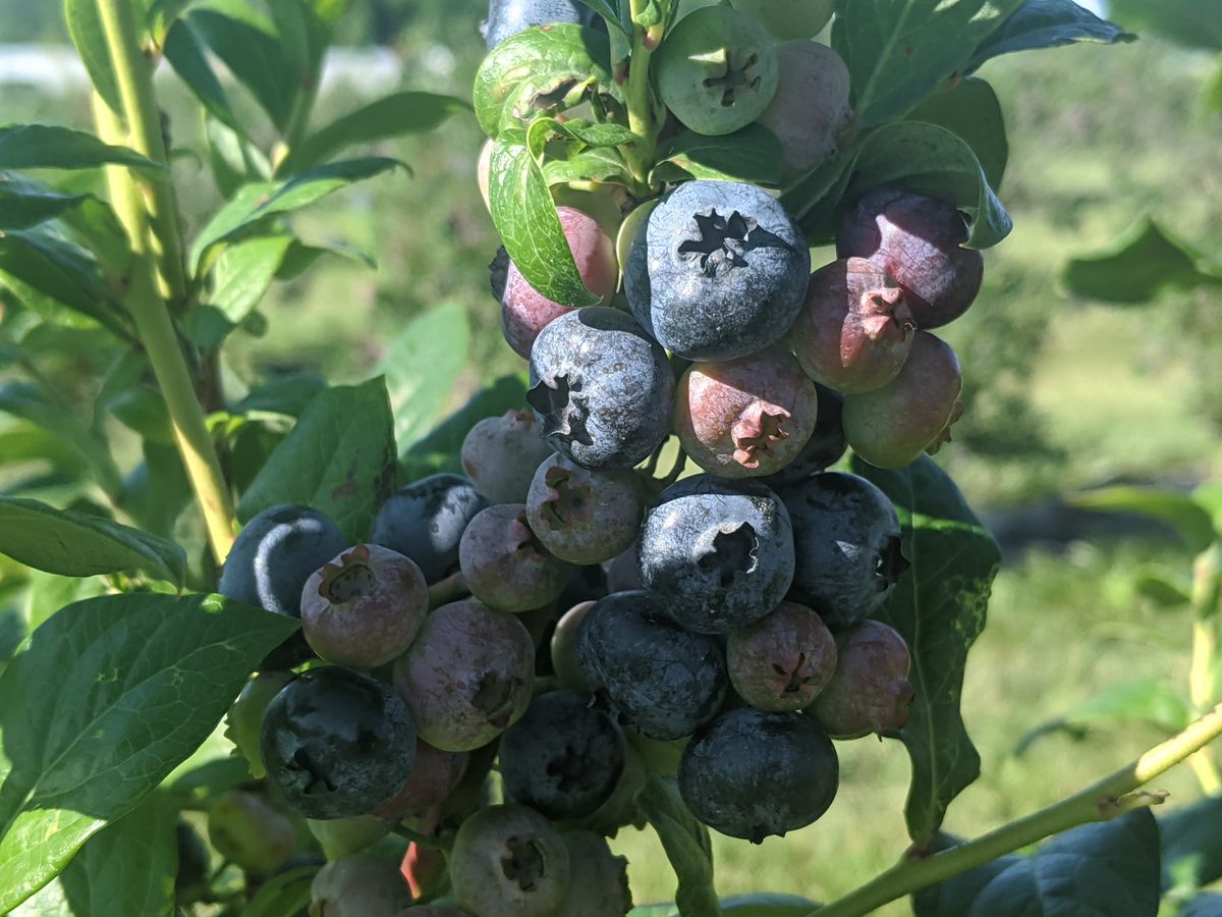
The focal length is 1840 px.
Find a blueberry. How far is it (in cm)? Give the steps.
Location: (716, 271)
Edges: (637, 318), (794, 222)
Apparent size = sqrt((794 - 637)^2 + (318 - 222)^2) = 184 px
True size ≈ 1.6 cm
Depth = focal length * true size / apparent size = 1840 * 1.6 / 184 = 16.0 cm
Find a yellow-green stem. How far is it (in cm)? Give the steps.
Location: (166, 347)
Edges: (93, 98), (221, 560)
Apparent size = sqrt((221 - 93)^2 + (560 - 98)^2) = 479 px
True size ≈ 5.5 cm
Depth = focal length * true size / apparent size = 1840 * 5.5 / 479 = 21.1 cm
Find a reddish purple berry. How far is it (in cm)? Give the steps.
Location: (536, 305)
Edges: (501, 328), (605, 232)
Apparent size = sqrt((605 - 501)^2 + (328 - 232)^2) = 142 px
True size ≈ 1.3 cm
Depth = focal length * true size / apparent size = 1840 * 1.3 / 142 = 16.8 cm
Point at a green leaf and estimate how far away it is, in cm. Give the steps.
Location: (937, 629)
Edges: (927, 456), (937, 826)
Apparent size = sqrt((937 - 927)^2 + (826 - 456)^2) = 370 px
True size ≈ 4.0 cm
Depth = focal length * true size / apparent size = 1840 * 4.0 / 370 = 19.9 cm
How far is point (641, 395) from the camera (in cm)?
16.2
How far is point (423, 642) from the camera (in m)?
0.172
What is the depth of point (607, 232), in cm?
17.2
